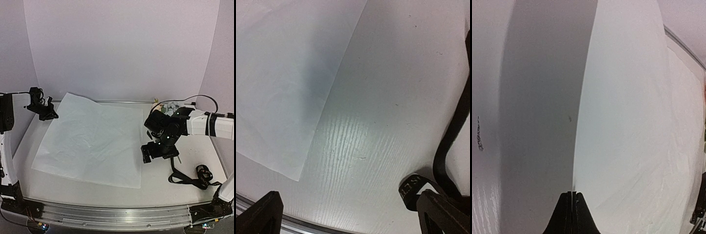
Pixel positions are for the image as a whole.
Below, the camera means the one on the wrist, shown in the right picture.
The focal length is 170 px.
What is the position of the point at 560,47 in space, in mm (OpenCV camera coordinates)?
(-27, -67, 149)

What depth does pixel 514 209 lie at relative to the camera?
0.122m

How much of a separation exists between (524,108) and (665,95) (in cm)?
23.3

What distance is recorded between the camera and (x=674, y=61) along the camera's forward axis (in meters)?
0.306

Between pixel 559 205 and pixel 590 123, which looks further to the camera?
pixel 590 123

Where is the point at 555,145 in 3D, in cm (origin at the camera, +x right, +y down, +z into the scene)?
(-3.1, 2.6, 14.8)

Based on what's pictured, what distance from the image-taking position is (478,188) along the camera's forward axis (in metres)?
0.105

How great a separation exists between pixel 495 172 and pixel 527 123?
0.163 feet

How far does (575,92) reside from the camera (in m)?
0.160

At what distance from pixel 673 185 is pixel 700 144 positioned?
0.221 m

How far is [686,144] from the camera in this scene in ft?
1.137

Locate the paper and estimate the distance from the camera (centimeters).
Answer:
(631, 122), 20.8 centimeters

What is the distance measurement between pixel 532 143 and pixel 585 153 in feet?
0.186

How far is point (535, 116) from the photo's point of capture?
0.136 meters

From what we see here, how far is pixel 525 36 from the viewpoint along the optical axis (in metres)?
0.128

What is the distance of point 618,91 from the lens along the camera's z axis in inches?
7.63

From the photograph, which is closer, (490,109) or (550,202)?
(490,109)
